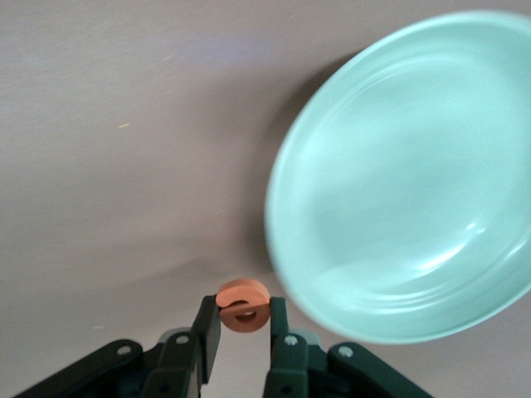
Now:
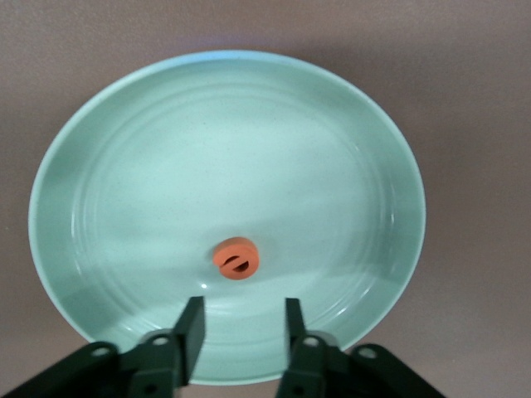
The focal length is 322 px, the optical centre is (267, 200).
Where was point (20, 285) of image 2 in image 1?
[221, 268]
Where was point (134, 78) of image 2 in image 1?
[363, 56]
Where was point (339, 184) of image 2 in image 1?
[504, 137]
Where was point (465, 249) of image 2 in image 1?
out of view
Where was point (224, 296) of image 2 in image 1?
[399, 259]
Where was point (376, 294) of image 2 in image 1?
out of view
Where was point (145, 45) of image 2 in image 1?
[346, 35]
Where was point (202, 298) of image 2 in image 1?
on the gripper
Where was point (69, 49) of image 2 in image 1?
[286, 47]
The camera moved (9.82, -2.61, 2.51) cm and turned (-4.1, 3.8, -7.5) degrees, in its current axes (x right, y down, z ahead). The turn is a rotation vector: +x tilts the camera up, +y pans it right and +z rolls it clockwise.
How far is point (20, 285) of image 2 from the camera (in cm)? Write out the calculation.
Match in image 1: (221, 268)
Lens distortion: small
Corrected for the turn = (221, 268) rotated by (4.1, -3.8, 7.5) degrees = (193, 237)
Parallax in x = 193 − 20 = 173 px
Pixels from centre = 193 − 267 = -74 px
Depth = (focal length × move right − pixels from centre × move ahead) ÷ parallax = (322 × 9.82 − (-74) × 2.51) ÷ 173 = (3162.04 − (-185.74)) ÷ 173 = 3347.78 ÷ 173 = 19.4 cm
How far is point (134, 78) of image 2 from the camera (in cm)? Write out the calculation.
Match in image 1: (363, 56)
Lens distortion: small
Corrected for the turn = (363, 56) rotated by (4.1, -3.8, 7.5) degrees = (363, 43)
Parallax in x = 363 − 134 = 229 px
Pixels from centre = 363 − 267 = 96 px
Depth = (focal length × move right − pixels from centre × move ahead) ÷ parallax = (322 × 9.82 − 96 × 2.51) ÷ 229 = (3162.04 − 240.96) ÷ 229 = 2921.08 ÷ 229 = 12.8 cm
